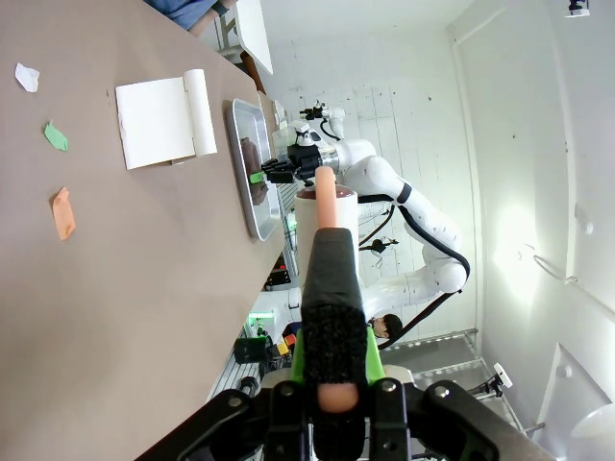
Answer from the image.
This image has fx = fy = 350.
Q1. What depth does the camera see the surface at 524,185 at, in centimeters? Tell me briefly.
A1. The surface at 524,185 sits 250 cm from the camera.

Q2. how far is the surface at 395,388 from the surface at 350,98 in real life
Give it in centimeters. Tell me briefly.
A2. Between the surface at 350,98 and the surface at 395,388, the distance is 391 cm.

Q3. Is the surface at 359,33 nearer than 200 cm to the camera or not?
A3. No

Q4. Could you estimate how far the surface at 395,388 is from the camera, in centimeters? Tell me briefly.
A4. From the lens, the surface at 395,388 is about 9 cm away.

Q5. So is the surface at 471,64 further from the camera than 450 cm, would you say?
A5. No

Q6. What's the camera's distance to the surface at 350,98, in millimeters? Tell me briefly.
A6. The camera sees the surface at 350,98 at a depth of 3653 mm.

